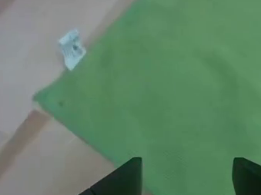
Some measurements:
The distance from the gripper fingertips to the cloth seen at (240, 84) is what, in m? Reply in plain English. Straight-line range from the fingertips to the cloth seen at (240, 84): 0.134 m.
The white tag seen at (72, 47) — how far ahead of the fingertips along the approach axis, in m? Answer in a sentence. For the fingertips to be even with the white tag seen at (72, 47), the arm must advance 0.128 m.
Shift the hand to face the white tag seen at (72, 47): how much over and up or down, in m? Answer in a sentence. To aim the arm at the white tag seen at (72, 47), jog it 0.091 m to the left and 0.041 m up.
